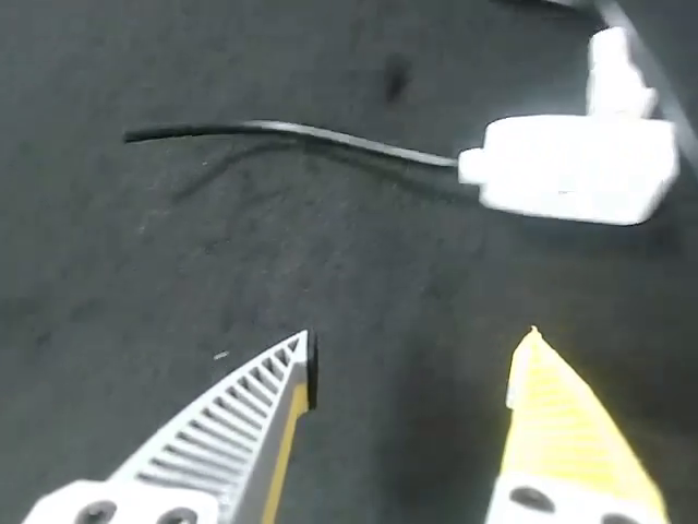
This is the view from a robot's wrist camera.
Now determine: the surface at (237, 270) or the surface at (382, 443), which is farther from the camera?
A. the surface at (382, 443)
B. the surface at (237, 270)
B. the surface at (237, 270)
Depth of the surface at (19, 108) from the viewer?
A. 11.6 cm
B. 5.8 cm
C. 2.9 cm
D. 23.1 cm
D. 23.1 cm
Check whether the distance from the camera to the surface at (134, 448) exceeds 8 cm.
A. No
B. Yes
B. Yes
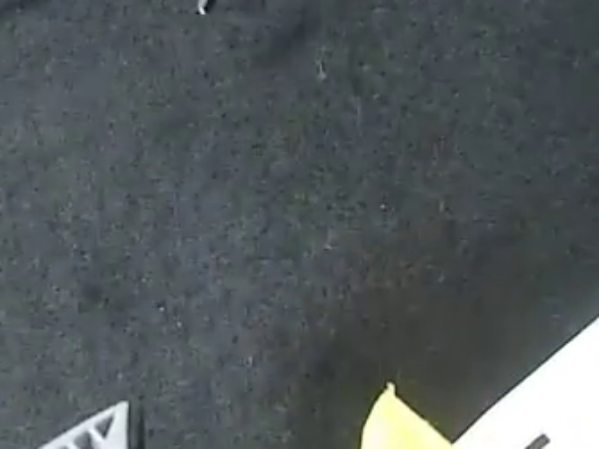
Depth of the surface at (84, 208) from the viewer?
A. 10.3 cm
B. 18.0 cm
B. 18.0 cm
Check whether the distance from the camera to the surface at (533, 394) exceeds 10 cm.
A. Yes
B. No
A. Yes
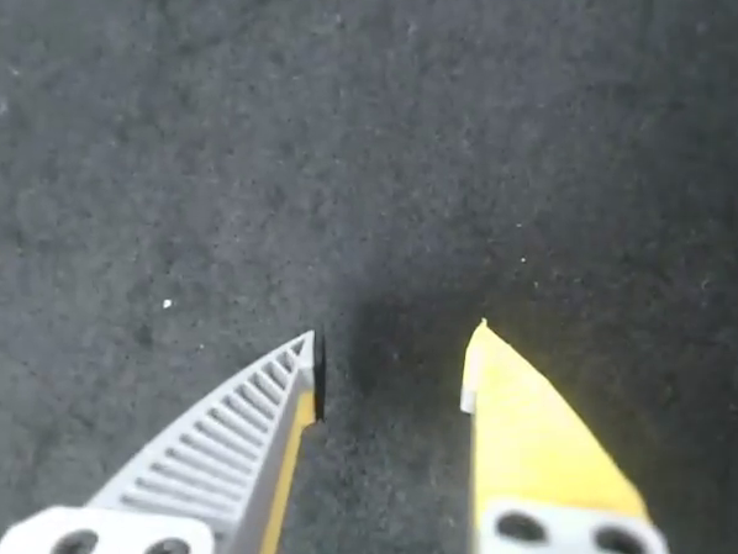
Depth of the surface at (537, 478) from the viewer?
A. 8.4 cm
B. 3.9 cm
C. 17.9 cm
A. 8.4 cm
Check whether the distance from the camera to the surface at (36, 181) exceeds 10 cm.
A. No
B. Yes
B. Yes
